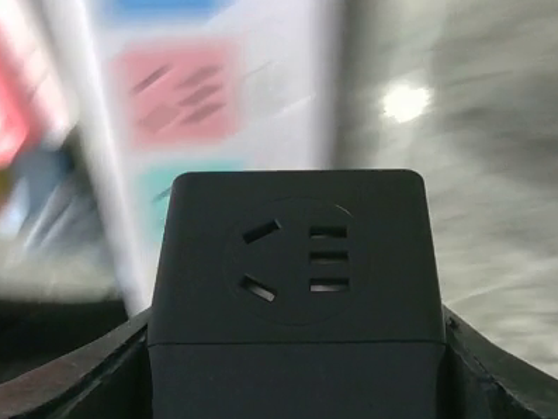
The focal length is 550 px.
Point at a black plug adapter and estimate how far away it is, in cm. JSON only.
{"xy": [297, 325], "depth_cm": 10.7}
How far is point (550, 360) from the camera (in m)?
0.22
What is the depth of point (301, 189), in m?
0.12
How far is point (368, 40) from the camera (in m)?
0.19
